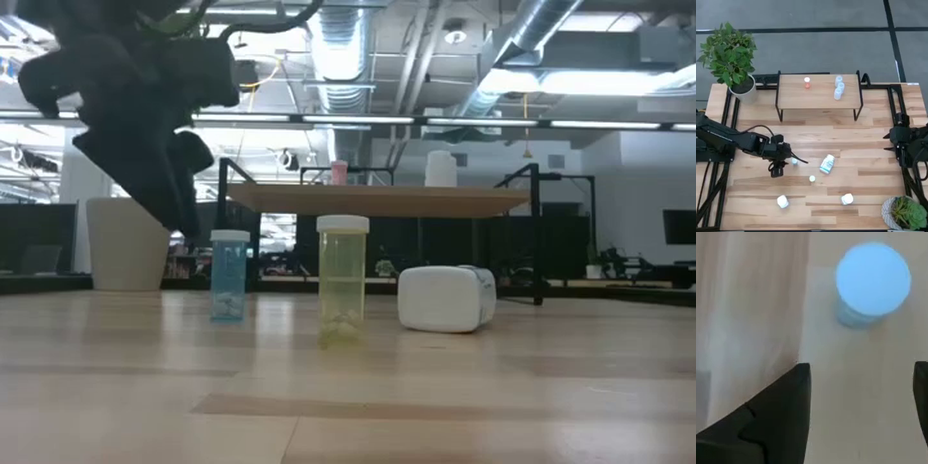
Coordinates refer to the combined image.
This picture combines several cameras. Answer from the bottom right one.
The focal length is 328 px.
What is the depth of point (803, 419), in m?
0.09
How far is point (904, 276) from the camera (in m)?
0.11
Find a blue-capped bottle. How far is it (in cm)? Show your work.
Position in the image: (873, 282)
Edge pixels: (836, 285), (910, 285)
Size in the image = 910 − 836 = 74 px
True size ≈ 2.5 cm
Distance from the camera = focal length × true size ÷ size in the image = 328 × 2.5 ÷ 74 = 11.1 cm
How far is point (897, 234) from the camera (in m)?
0.18
